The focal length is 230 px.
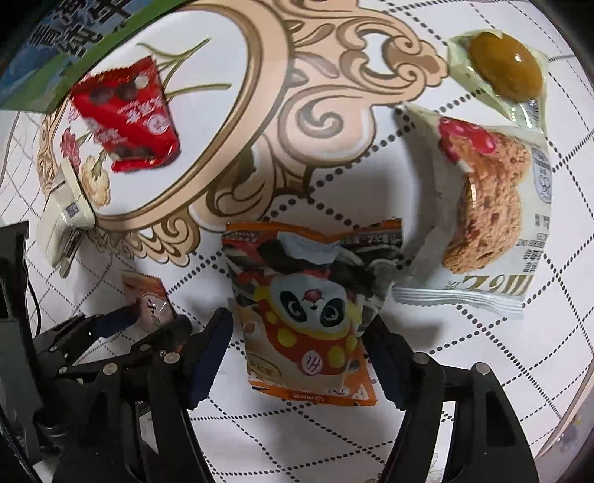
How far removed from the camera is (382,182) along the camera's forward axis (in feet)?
0.221

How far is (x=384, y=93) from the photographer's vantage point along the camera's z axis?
2.23 inches

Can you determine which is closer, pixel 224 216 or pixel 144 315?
pixel 224 216

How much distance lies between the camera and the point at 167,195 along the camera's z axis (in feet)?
0.279

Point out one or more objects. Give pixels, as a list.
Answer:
- sealed egg-like snack (505, 67)
- green box (48, 45)
- red chocolate packet (123, 115)
- cookie packet (494, 208)
- orange panda snack packet (308, 308)
- white Franzzi packet (63, 223)

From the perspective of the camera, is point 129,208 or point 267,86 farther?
point 129,208

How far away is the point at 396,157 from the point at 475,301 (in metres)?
0.065

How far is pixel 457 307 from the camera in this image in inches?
2.93

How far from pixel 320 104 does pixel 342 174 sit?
0.024m

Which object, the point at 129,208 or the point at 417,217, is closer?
the point at 417,217

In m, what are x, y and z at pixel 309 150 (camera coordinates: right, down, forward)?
(0.005, -0.031, 0.068)

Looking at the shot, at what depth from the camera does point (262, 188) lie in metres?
0.076

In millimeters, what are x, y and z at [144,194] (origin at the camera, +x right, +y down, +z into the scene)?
(-68, -25, 88)

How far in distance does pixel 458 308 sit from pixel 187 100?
13.6 cm

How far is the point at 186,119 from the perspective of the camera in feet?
0.234

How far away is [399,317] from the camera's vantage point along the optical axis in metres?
0.082

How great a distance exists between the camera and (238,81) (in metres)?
0.063

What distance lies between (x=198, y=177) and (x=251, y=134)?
27 millimetres
